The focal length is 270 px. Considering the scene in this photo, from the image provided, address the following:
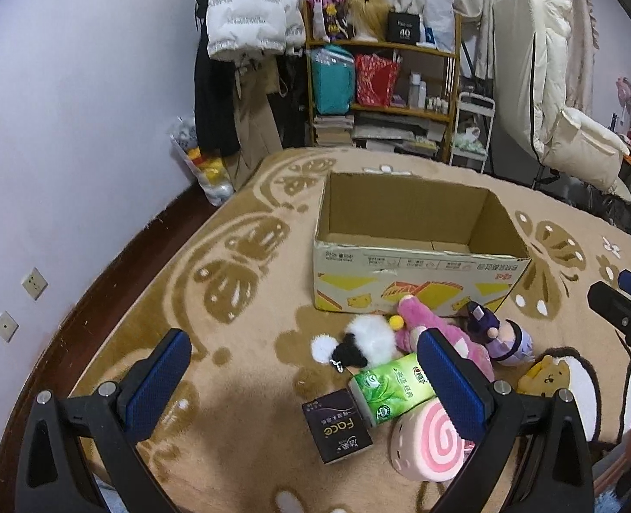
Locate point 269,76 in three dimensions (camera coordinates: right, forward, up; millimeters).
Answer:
(-203, 1020, 833)

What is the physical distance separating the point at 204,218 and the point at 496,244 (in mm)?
1307

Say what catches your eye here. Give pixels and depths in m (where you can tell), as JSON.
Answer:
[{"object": "empty open cardboard box", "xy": [417, 253], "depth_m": 0.234}, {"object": "black-and-white fluffy toy", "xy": [360, 346], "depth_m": 0.241}, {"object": "green tissue pack", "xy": [391, 387], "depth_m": 0.221}, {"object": "wall", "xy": [48, 144]}, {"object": "black pack", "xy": [336, 430], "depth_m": 0.199}]

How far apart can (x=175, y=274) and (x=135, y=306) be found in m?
0.085

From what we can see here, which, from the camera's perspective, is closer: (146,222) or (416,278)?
(416,278)

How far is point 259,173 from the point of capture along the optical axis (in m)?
0.639

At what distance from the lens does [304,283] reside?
0.355m

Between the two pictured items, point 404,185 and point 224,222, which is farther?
point 224,222

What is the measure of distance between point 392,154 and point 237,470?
743 mm

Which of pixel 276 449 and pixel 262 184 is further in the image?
pixel 262 184

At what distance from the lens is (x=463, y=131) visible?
1.066m

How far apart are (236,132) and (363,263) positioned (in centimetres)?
110.8

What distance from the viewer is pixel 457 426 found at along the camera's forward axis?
64 millimetres

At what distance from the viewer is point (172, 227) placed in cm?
120.9

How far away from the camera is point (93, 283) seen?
0.812 m

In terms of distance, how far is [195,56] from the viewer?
3.172 feet

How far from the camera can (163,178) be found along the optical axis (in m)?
1.097

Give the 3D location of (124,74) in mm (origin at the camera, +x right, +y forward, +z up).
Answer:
(-764, 679, 739)
